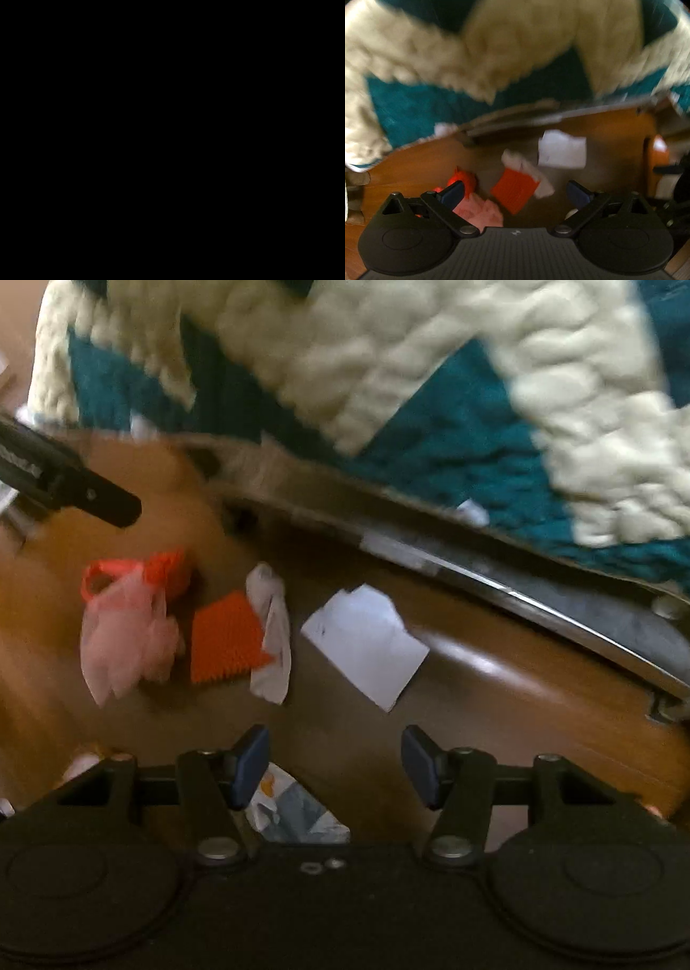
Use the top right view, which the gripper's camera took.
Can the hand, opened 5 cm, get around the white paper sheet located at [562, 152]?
No.

